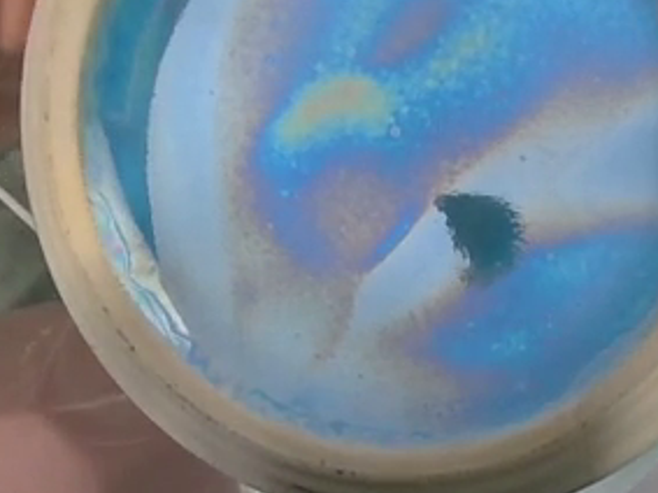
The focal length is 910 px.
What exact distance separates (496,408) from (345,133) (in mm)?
31

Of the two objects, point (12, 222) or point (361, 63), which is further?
point (12, 222)

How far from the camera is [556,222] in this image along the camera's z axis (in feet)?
0.288

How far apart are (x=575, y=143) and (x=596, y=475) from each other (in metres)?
0.034

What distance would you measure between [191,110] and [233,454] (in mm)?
35

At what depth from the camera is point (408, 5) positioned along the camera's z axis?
0.286 feet

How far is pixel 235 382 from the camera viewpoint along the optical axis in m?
0.095

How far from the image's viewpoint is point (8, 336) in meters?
0.218

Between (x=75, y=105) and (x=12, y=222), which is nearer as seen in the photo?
(x=75, y=105)

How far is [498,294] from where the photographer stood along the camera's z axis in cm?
8.9

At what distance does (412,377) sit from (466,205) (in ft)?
0.059

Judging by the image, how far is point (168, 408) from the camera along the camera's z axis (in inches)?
3.86

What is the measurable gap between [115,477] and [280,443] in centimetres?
7.2

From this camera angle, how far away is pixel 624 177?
3.43 inches

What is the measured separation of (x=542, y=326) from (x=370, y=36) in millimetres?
32

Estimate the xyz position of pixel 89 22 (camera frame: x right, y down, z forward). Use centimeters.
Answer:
(-2.2, -2.1, 9.3)

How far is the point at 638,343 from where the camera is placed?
87 mm

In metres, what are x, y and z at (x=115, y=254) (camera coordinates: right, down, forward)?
(-0.021, 0.001, 0.096)

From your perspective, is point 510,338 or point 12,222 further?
point 12,222

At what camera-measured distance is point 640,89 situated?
0.086m

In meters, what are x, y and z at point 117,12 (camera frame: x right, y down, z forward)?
(-0.019, -0.022, 0.092)
